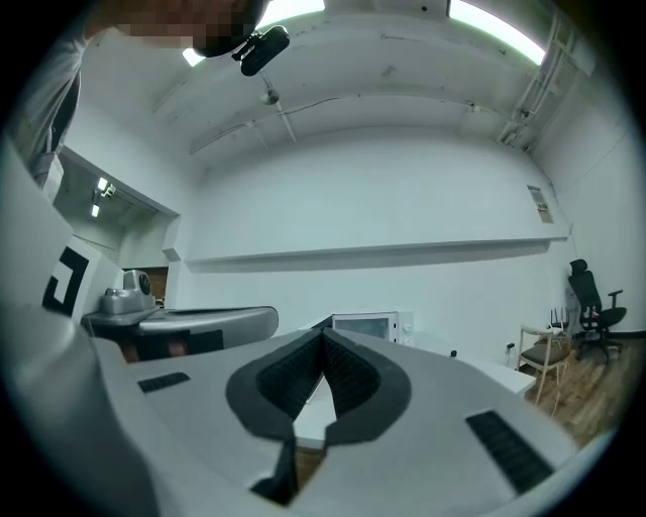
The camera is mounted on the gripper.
Question: What's the distance to the spot at pixel (318, 240) from the camera position in cm? Don't use digits.
Answer: one hundred twenty-five centimetres

Question: Given 200 centimetres, is the spot at pixel (242, 250) nearer the camera than that?
Answer: yes

Question: Which is the more faraway one, the spot at pixel (240, 189) or the spot at pixel (415, 192)?
Answer: the spot at pixel (240, 189)

Question: What's the range from the camera to the spot at pixel (303, 268) in cm? Don't use digits.
Answer: one hundred thirty-seven centimetres

Question: From where this photo was taken, how far away is the spot at pixel (293, 149) in cm? Don't use digits.
Answer: one hundred sixty-one centimetres

Question: the depth at the spot at pixel (325, 139) in cm? Don't use digits.
Answer: one hundred fifty-five centimetres

